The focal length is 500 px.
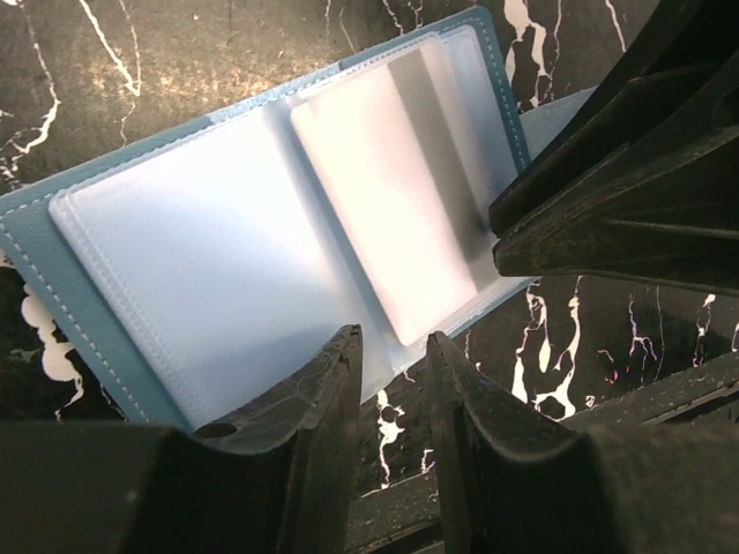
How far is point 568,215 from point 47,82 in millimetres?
139

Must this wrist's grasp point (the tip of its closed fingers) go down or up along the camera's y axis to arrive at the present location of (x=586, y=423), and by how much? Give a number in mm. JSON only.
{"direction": "down", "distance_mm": 53}

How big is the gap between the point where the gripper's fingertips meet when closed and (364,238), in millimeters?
33

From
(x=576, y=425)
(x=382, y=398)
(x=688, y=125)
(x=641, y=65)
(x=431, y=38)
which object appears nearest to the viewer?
(x=688, y=125)

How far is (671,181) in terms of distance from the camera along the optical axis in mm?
126

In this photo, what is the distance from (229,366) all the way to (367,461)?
7.1 centimetres

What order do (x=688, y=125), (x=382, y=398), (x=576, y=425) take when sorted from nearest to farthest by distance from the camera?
(x=688, y=125)
(x=382, y=398)
(x=576, y=425)

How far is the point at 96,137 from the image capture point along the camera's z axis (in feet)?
0.44

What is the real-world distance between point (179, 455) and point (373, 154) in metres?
0.13

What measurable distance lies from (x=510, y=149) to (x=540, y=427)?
0.413 ft

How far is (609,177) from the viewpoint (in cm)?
12.8

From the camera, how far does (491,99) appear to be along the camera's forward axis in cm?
17.0

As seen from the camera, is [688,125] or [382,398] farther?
[382,398]

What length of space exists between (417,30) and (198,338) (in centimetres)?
11.8

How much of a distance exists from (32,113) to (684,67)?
165mm

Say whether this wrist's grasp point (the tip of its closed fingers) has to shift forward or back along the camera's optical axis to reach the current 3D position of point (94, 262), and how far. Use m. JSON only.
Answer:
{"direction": "back", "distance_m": 0.023}

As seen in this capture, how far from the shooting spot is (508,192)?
0.532 feet

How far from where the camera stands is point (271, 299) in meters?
0.15

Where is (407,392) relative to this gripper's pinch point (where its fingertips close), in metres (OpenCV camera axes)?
(0.008, 0.025, 0.038)

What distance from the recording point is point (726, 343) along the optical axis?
28.0cm

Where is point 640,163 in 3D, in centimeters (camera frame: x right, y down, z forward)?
(6.7, -2.8, 12.0)

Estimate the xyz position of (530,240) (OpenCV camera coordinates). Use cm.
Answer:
(4.9, -1.1, 14.9)

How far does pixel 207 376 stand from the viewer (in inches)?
5.57

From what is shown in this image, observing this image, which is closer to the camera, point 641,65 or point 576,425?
point 641,65

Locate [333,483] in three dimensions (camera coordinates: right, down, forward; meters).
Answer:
(-0.007, 0.038, 0.091)

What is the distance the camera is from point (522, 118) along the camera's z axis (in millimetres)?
184

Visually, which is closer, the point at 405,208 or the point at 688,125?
the point at 688,125
